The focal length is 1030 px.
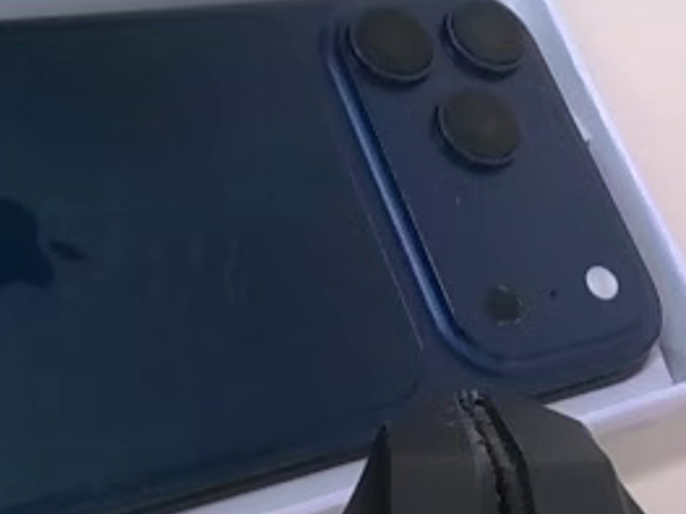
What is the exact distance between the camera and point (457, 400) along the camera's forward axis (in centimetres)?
8.8

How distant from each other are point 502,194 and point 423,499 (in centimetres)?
11.2

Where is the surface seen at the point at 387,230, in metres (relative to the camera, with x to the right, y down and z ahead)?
(0.007, -0.004, 0.169)

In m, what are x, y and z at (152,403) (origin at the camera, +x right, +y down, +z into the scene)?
(-0.026, 0.020, 0.140)

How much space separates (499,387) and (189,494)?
0.173 feet

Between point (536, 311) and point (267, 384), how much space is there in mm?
49

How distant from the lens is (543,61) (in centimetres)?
19.8

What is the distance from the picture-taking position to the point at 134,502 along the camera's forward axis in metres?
0.133

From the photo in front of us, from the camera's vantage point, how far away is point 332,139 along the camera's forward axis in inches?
6.85

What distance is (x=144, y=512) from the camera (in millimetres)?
135

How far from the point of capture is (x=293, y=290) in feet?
0.515

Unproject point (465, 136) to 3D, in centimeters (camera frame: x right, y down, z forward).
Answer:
(2.1, -2.0, 18.0)

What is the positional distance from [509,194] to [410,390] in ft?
0.142

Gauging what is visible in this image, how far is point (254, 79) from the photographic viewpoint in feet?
0.574

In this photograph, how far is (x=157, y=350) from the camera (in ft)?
0.472

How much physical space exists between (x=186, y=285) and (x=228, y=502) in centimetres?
3.2

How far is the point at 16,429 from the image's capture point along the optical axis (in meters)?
0.132

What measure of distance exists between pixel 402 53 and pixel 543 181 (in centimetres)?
3.3
